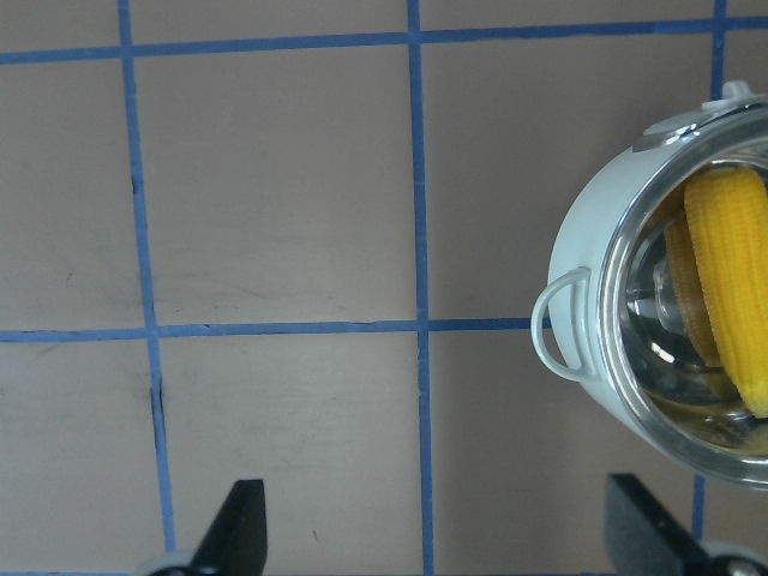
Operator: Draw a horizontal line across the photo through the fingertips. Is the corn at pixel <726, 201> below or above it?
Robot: Above
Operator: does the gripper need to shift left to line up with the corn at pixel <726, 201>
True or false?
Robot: False
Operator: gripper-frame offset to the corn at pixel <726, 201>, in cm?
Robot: 21.2cm right / 9.4cm up / 21.6cm forward
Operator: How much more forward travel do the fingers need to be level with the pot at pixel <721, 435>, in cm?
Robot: About 22.7cm
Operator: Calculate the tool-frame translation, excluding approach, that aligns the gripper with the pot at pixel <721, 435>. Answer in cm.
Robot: 22.6cm right / 7.0cm down
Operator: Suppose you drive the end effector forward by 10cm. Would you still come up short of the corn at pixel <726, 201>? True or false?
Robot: True
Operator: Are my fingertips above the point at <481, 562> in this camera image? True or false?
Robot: True
